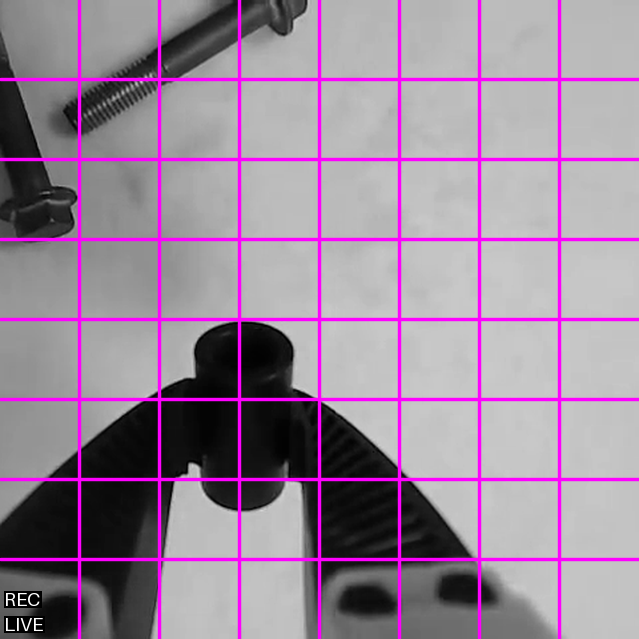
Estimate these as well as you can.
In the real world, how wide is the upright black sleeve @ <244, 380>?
roughly 21 mm

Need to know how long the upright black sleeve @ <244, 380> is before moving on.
roughly 41 mm

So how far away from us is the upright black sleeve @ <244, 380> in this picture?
roughly 113 mm

